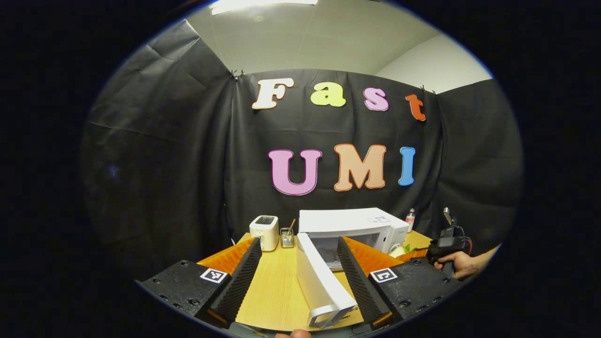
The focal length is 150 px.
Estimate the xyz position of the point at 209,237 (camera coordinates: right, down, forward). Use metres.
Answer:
(-0.505, 0.414, 0.644)

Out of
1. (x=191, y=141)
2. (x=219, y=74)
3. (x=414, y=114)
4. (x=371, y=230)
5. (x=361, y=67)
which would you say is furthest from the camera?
(x=361, y=67)

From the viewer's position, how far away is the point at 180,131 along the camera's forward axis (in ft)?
1.616

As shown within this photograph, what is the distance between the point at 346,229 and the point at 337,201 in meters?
0.430

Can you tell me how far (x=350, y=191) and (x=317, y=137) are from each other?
413 millimetres

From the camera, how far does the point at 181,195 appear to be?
1.631ft

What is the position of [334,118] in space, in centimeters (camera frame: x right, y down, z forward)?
(20.8, -37.9, 86.0)

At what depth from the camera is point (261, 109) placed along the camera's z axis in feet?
2.816

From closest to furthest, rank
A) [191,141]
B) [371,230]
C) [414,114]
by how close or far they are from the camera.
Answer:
[371,230]
[191,141]
[414,114]

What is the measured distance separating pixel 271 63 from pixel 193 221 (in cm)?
212.1

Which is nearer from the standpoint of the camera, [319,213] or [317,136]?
[319,213]

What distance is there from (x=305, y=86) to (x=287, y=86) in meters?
0.124

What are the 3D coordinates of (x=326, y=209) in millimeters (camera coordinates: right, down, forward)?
(149, 253, 853)

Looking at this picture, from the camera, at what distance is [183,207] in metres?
0.501

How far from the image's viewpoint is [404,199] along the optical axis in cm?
84.0

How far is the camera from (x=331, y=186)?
2.798ft

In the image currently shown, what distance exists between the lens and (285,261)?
1.801 ft

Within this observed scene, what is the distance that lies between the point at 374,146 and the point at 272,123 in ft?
2.141

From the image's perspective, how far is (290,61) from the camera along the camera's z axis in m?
1.469

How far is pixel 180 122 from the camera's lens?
1.584ft

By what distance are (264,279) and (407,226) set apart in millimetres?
559

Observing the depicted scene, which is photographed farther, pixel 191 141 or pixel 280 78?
pixel 280 78

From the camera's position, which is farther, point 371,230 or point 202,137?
point 202,137
